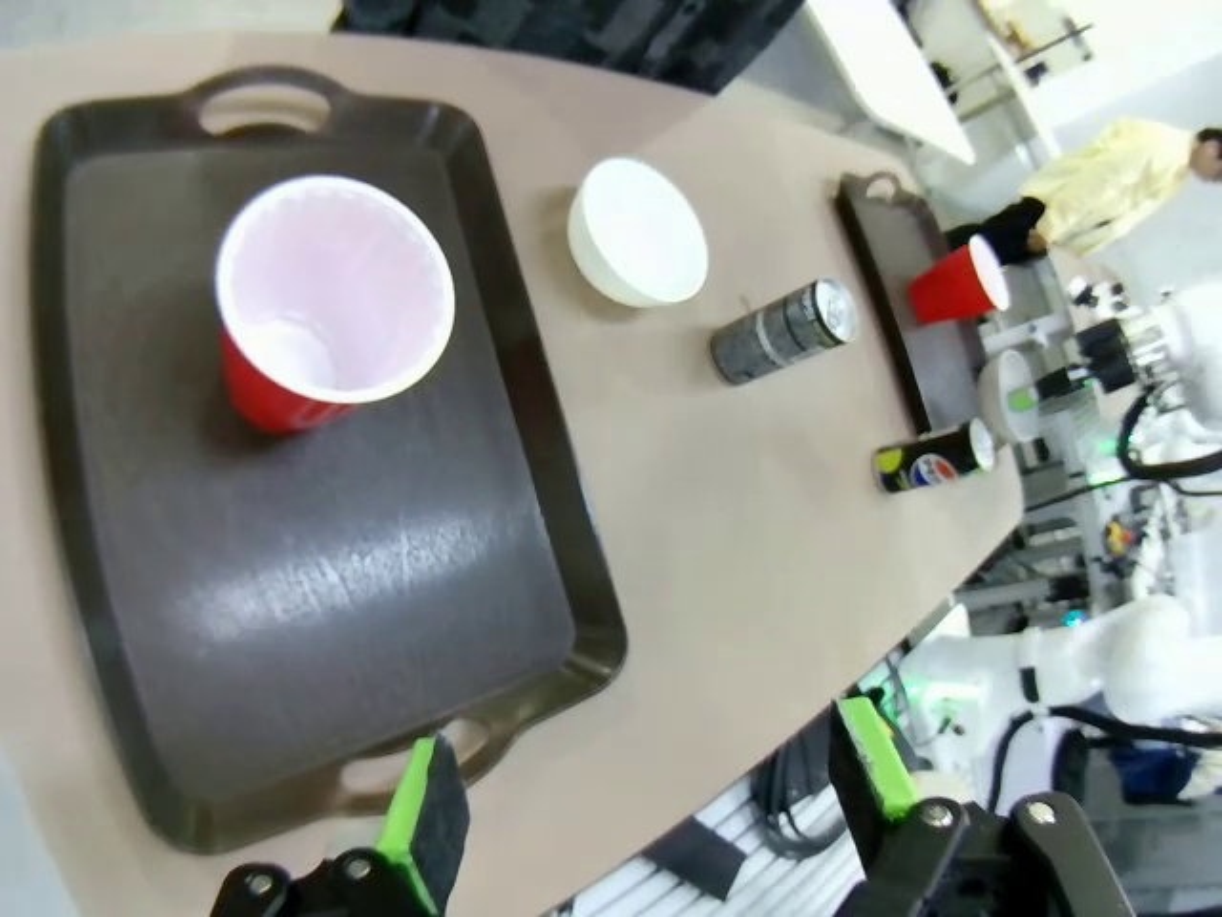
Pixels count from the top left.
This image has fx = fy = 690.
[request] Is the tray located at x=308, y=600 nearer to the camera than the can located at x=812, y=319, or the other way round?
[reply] In this photo, of the can located at x=812, y=319 and the tray located at x=308, y=600, the one closer to the camera is the tray.
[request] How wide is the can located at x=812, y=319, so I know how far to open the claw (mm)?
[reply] The span of the can located at x=812, y=319 from edge to edge is 47 millimetres.
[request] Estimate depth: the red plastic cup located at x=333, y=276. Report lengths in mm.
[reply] The camera is separated from the red plastic cup located at x=333, y=276 by 305 millimetres.
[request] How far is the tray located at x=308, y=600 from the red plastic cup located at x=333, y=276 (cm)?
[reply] In the real scene, the tray located at x=308, y=600 and the red plastic cup located at x=333, y=276 are separated by 16.5 centimetres, point to point.
